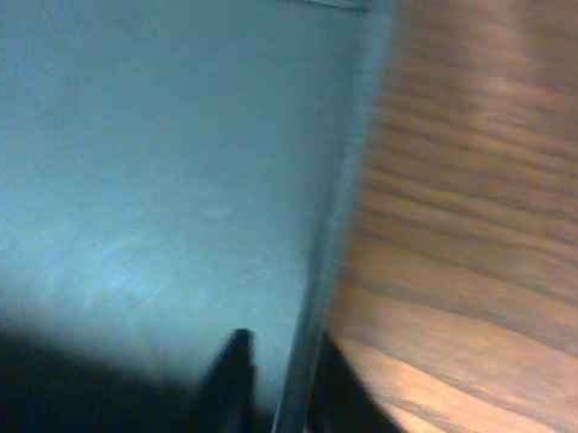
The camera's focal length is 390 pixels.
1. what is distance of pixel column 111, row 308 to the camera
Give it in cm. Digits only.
14.1
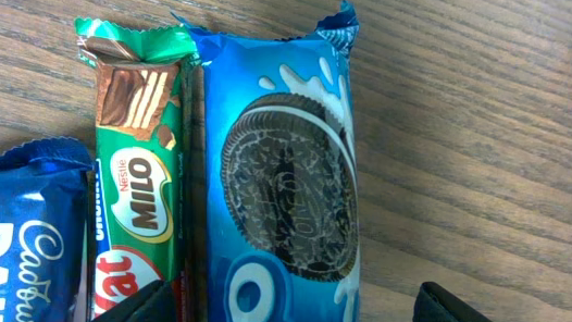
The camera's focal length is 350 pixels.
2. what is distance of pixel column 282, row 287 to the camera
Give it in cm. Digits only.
8.3
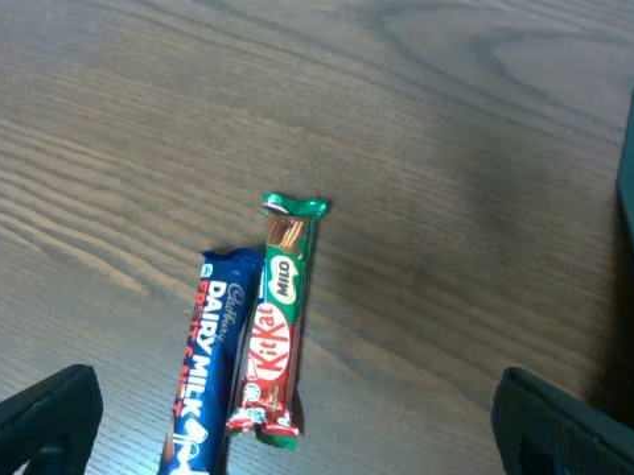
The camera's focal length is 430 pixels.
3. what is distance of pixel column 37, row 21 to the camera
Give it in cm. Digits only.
33.2
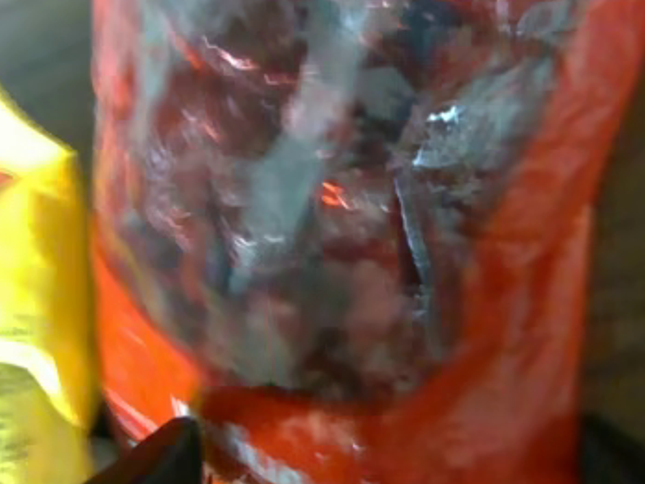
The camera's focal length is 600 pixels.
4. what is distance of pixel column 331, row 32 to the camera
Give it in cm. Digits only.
7.8
